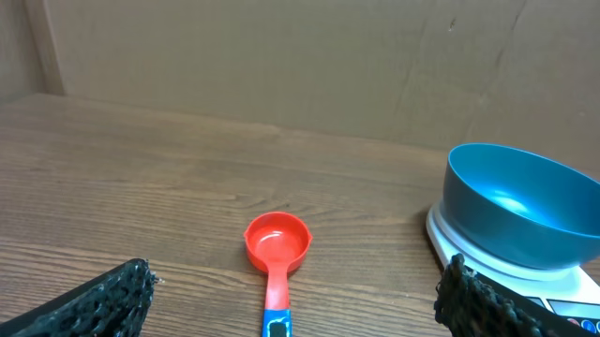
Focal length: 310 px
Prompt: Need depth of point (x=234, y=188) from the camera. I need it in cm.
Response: 41.4

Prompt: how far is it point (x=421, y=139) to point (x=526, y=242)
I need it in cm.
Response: 37.0

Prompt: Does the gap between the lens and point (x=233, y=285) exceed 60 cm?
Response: No

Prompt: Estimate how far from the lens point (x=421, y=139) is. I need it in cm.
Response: 61.3

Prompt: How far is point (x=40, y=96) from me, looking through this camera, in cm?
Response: 59.4

